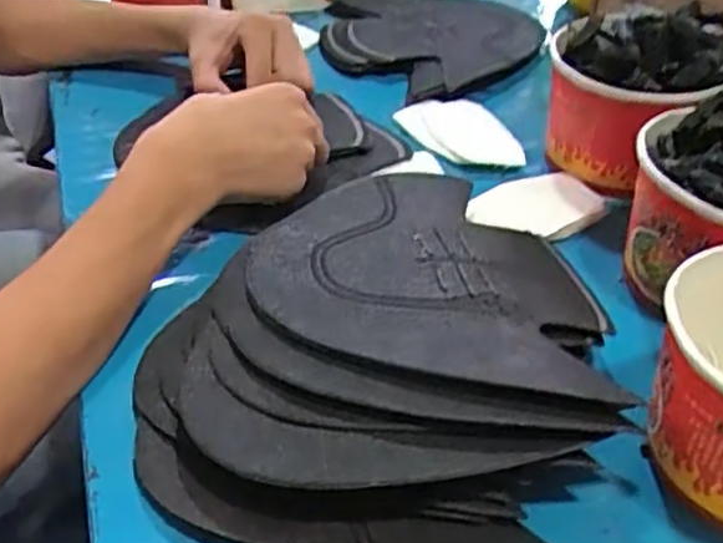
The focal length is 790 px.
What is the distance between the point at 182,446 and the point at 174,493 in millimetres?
23

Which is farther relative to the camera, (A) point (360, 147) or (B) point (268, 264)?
(A) point (360, 147)

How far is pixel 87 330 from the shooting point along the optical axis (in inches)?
15.15

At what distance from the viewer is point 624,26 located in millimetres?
538

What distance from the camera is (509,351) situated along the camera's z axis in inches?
14.21

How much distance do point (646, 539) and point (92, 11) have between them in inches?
22.32

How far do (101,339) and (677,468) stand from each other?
0.278m

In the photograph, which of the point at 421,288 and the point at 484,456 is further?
the point at 421,288

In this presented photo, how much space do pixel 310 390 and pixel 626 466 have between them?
155 millimetres

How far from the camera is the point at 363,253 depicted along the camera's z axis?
411 millimetres

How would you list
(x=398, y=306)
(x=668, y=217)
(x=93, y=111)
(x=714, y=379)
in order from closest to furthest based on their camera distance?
(x=714, y=379) → (x=398, y=306) → (x=668, y=217) → (x=93, y=111)

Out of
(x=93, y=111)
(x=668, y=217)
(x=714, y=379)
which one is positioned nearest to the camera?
(x=714, y=379)

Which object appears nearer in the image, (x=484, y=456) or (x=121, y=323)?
(x=484, y=456)

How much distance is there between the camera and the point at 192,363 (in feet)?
1.217

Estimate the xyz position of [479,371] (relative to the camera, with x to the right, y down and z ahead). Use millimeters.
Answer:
(50, 43, 346)

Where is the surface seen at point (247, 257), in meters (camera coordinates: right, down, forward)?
(-0.062, -0.008, 0.420)

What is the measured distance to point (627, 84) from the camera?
52.0 centimetres

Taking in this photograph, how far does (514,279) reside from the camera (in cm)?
41.6

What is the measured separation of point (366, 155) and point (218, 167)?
0.524 feet

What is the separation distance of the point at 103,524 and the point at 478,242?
0.797 feet

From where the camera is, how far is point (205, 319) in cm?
39.7

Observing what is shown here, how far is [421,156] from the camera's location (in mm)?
580

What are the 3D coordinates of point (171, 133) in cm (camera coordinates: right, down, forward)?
(-10.9, -7.9, 44.5)
